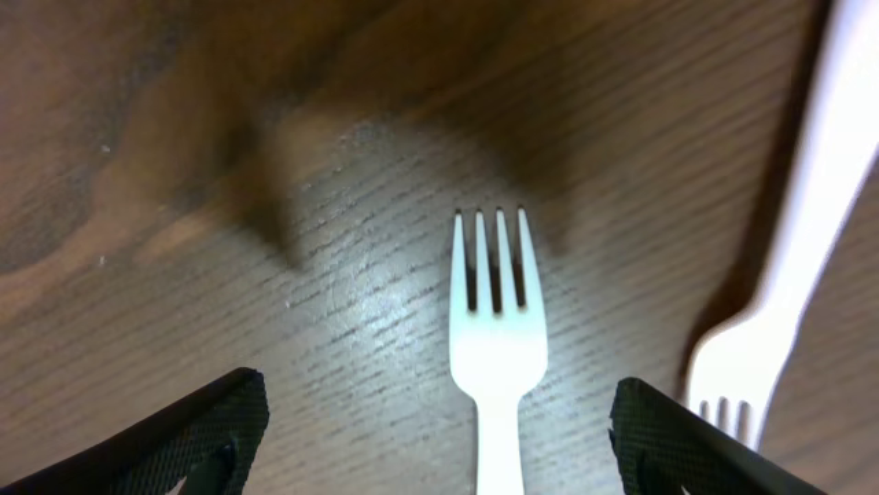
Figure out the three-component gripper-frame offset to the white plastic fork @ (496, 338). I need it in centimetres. 1.6 centimeters to the right, 0.1 centimeters up, 2.3 centimeters forward.
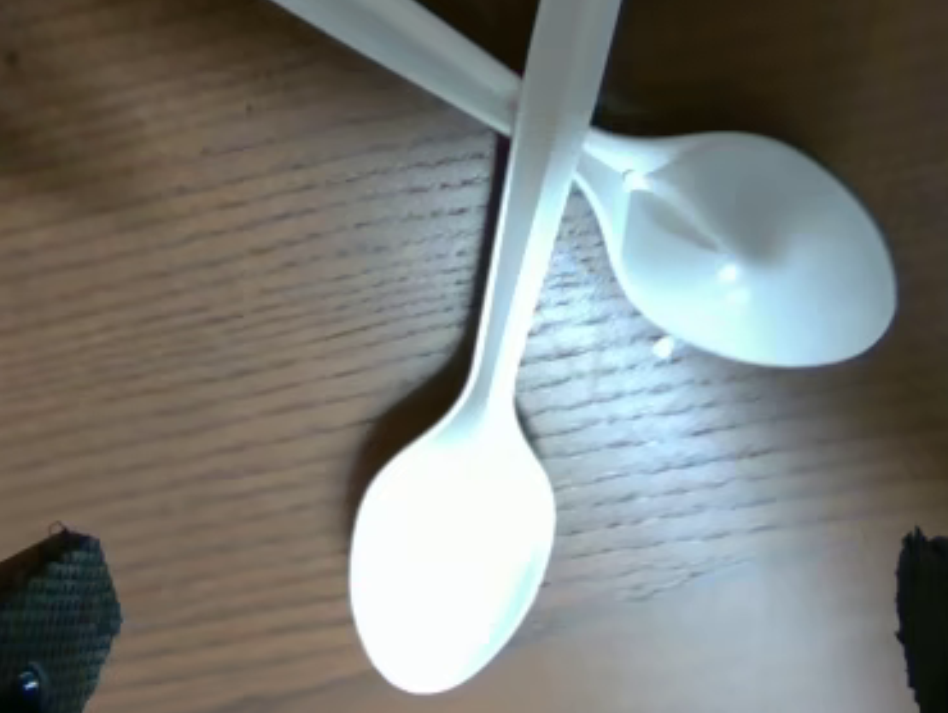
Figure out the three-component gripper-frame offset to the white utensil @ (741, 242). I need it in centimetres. 4.2 centimeters to the right, 1.7 centimeters up, 5.9 centimeters forward.
